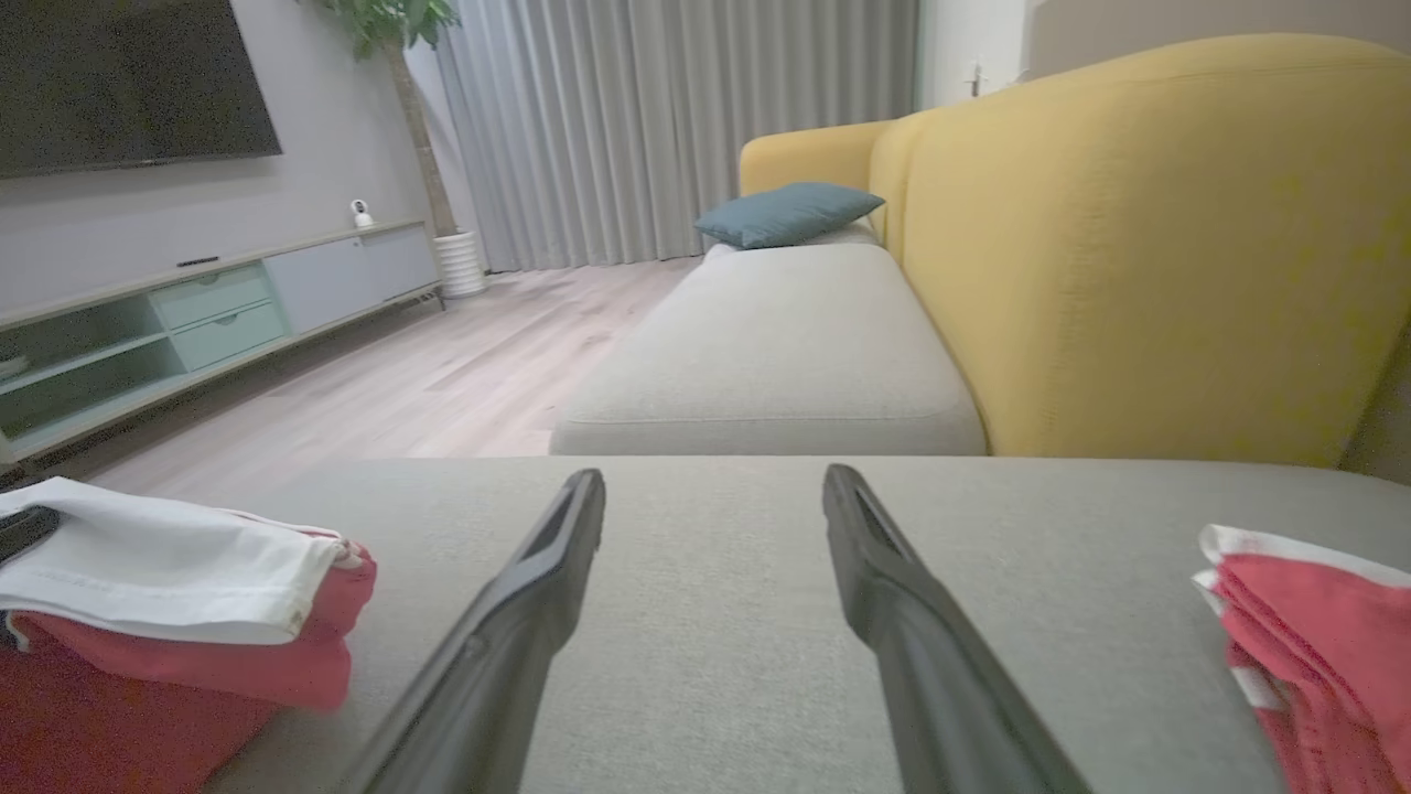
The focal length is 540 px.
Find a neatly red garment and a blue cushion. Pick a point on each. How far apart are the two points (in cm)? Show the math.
Neatly red garment: at (1315, 610), depth ≈ 22.0 cm
Blue cushion: at (772, 218), depth ≈ 163.8 cm
Gap in the image plane ≈ 74.9 cm
Depth gap = 163.8 - 22.0 = 141.8 cm
Total distance = √(gap in the image plane² + depth gap²) = √(74.9² + 141.8²) = 160.4 cm
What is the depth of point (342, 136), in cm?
279.2
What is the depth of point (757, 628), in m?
0.307
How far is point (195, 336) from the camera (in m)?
1.867
